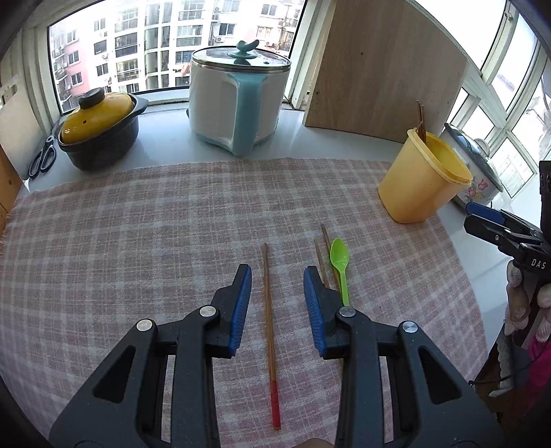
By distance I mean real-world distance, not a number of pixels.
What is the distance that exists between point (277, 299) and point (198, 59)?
0.339 meters

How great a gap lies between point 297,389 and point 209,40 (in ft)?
2.053

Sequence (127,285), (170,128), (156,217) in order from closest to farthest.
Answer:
(127,285)
(156,217)
(170,128)

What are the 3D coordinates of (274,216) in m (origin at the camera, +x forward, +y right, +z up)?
(0.284, -0.003, 0.002)

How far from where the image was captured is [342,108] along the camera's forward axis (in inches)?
16.90

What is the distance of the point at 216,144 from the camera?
337 mm

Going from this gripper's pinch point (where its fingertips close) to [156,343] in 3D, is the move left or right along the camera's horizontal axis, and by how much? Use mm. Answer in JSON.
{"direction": "left", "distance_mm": 45}

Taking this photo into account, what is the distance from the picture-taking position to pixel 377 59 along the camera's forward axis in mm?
340

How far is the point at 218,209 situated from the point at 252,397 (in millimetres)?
229

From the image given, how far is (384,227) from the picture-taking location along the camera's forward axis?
32.0 cm

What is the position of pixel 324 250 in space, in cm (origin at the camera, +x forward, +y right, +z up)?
(27.2, 6.3, -4.2)

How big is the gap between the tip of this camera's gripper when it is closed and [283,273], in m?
0.115

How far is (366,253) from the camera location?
0.926 feet

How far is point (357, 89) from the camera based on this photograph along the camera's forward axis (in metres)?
0.396

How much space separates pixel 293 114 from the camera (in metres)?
0.472

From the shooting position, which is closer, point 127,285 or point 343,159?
point 127,285

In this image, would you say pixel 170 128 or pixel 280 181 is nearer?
pixel 280 181

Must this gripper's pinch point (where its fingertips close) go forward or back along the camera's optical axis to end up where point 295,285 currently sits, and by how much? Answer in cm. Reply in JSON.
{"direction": "forward", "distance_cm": 10.6}

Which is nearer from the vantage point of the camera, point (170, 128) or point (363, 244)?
point (363, 244)

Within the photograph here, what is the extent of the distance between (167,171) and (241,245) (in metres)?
0.166

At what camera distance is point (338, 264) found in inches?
9.90

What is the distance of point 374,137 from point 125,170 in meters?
0.588

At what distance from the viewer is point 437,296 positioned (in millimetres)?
263

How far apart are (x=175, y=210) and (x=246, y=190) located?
0.104m

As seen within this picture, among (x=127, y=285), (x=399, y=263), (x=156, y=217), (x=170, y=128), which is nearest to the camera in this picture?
(x=127, y=285)

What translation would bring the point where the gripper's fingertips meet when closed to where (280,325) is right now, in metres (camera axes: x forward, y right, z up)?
(0.075, 0.004, -0.080)

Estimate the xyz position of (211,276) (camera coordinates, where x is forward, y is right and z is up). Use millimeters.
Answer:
(220, -71, -65)
